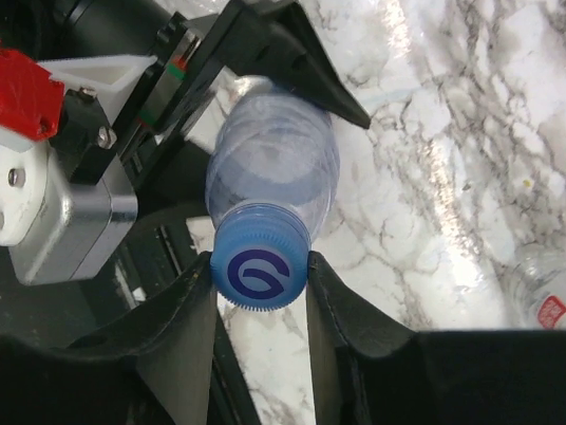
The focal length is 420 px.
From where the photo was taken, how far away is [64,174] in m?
0.112

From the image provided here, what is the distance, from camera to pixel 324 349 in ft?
0.293

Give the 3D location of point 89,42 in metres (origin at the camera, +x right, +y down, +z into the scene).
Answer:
(-0.081, -0.071, 0.170)

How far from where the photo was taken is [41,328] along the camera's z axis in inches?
20.48

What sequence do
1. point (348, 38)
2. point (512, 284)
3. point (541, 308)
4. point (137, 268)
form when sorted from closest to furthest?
point (541, 308), point (348, 38), point (512, 284), point (137, 268)

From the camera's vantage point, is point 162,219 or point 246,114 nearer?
point 246,114

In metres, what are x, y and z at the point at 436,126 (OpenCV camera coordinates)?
(0.135, -0.075, 0.362)

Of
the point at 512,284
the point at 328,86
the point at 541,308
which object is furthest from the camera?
the point at 512,284

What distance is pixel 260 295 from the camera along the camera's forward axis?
5.29 inches

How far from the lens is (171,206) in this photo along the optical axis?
0.702 ft

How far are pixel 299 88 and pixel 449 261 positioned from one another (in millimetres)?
274

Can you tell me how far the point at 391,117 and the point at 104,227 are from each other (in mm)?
301

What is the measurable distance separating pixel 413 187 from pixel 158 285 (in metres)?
0.295

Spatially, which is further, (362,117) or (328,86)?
(362,117)

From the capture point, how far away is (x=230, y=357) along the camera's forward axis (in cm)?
48.0

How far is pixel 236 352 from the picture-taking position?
47.1 centimetres

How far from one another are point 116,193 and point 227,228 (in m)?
0.035

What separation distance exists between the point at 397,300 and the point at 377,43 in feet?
0.796

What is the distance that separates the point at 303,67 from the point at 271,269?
3.81 inches

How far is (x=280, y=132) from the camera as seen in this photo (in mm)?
176

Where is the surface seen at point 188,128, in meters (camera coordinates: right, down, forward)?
(-0.055, -0.049, 0.241)

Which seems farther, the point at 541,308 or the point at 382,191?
the point at 382,191

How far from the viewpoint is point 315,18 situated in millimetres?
358
